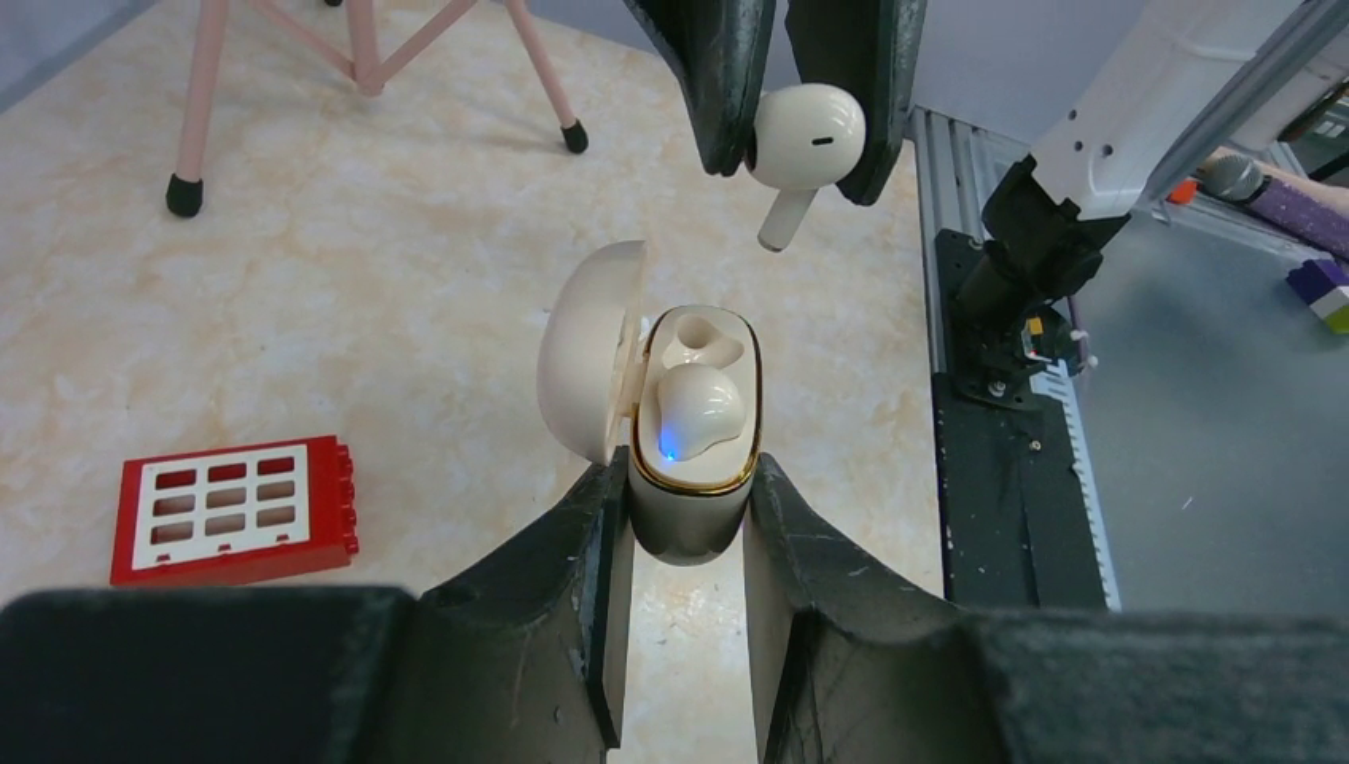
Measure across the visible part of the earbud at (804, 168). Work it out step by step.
Physical size ~ 1.5 cm
Endpoints: (748, 156), (843, 177)
Size in pixels = sqrt((843 - 748)**2 + (177 - 156)**2) = 97 px
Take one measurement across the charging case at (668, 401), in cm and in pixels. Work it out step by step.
Physical size ~ 5.0 cm
Endpoints: (570, 279), (746, 498)
Size in pixels = sqrt((746 - 570)**2 + (498 - 279)**2) = 281 px
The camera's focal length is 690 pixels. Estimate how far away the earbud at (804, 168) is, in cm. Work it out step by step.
Depth = focal length * physical size / size in pixels = 690 * 1.5 / 97 = 10.7 cm
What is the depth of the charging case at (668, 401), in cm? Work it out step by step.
Depth = focal length * physical size / size in pixels = 690 * 5.0 / 281 = 12.3 cm
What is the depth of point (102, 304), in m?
0.41
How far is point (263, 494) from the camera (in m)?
0.35
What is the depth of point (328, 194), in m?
0.51
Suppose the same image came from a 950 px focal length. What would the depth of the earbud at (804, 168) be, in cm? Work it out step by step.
Depth = focal length * physical size / size in pixels = 950 * 1.5 / 97 = 14.7 cm
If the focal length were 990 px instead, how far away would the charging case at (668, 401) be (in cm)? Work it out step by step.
Depth = focal length * physical size / size in pixels = 990 * 5.0 / 281 = 17.6 cm
